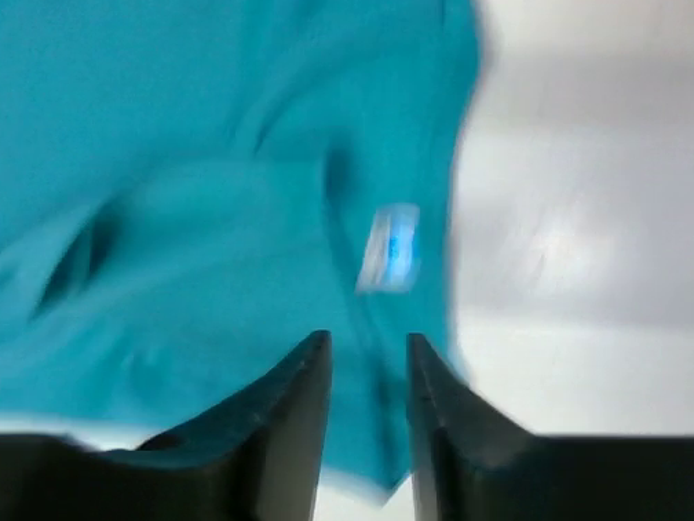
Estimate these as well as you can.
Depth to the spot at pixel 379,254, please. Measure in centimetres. I'd estimate 22.3 centimetres.
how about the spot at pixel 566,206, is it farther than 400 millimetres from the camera no
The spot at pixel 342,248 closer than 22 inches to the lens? yes
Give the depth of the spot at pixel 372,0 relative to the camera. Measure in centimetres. Roughly 17.9 centimetres.
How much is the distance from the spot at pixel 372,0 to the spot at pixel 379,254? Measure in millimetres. My estimate is 94 millimetres.
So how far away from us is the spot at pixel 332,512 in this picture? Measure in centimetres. The camera is 30.6 centimetres from the spot at pixel 332,512.
